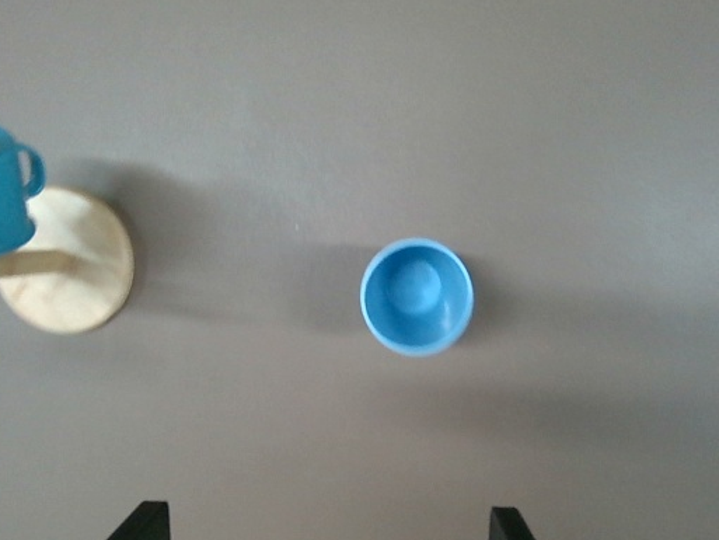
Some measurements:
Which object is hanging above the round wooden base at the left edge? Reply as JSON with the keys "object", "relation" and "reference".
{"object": "blue mug", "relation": "above", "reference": "round wooden base"}

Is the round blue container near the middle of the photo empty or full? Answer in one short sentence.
It looks empty.

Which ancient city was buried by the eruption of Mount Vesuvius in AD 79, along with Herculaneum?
Pompeii

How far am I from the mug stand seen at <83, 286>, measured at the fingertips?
16.2 inches

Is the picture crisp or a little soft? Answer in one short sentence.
The picture is a little soft and lacks fine detail.

